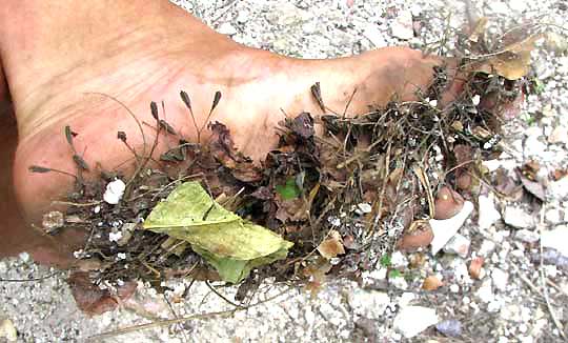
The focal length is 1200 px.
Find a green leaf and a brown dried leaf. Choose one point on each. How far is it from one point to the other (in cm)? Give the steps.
Green leaf: at (216, 233), depth ≈ 49.8 cm
Brown dried leaf: at (510, 60), depth ≈ 51.5 cm
Gap across the image ≈ 14.5 cm
Depth gap = 51.5 - 49.8 = 1.7 cm
Distance = √(gap across the image² + depth gap²) = √(14.5² + 1.7²) = 14.6 cm
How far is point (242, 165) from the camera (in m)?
0.510
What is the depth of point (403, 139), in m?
0.512
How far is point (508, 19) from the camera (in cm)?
69.5
